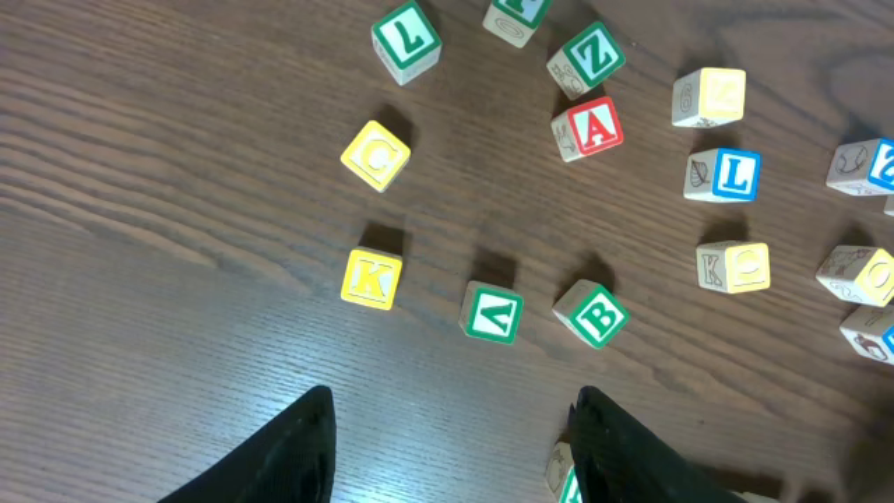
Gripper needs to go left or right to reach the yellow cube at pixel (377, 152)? left
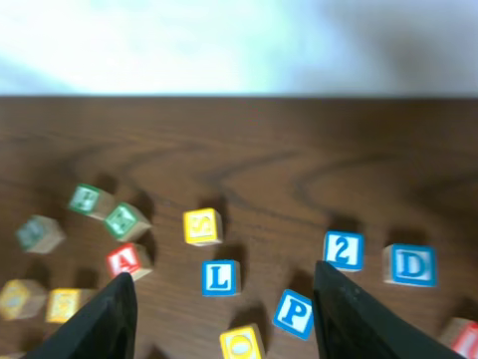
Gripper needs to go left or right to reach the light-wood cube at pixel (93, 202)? left
